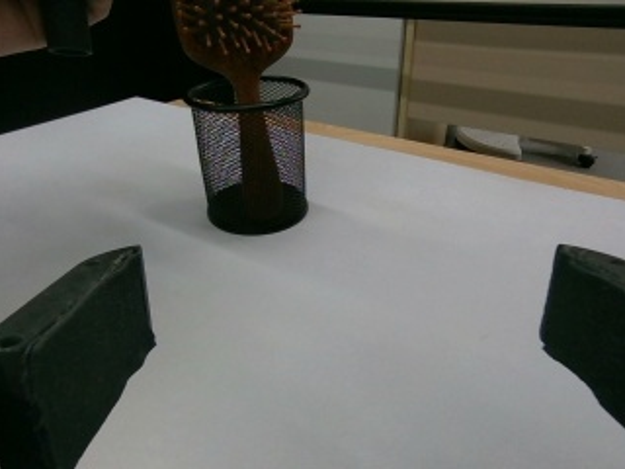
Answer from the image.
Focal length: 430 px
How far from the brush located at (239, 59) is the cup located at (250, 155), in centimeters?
6.4 centimeters

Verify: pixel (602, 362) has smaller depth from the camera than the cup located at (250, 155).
yep

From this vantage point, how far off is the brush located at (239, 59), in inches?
11.2 inches

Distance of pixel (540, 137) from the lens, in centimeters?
133.8 centimeters

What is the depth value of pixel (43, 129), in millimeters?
543 millimeters

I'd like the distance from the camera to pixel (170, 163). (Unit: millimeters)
443 millimeters

